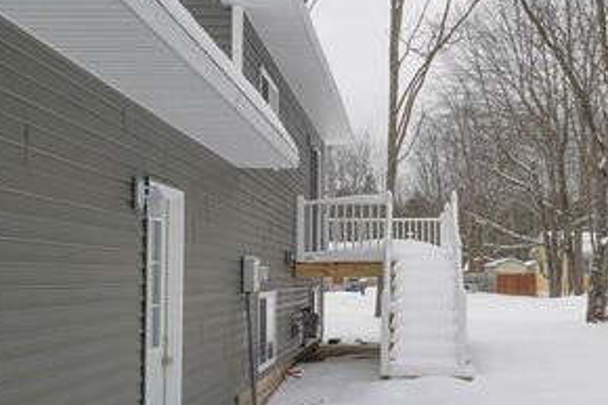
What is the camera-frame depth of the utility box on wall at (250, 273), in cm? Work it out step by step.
Opposite edges: (251, 254), (251, 293)
Real size across the view ≈ 38.2 cm
Size in pixels = 293 − 254 = 39 px
Focal length ≈ 880 px
Depth = focal length × real size / size in pixels = 880 × 38.2 / 39 = 861.9 cm
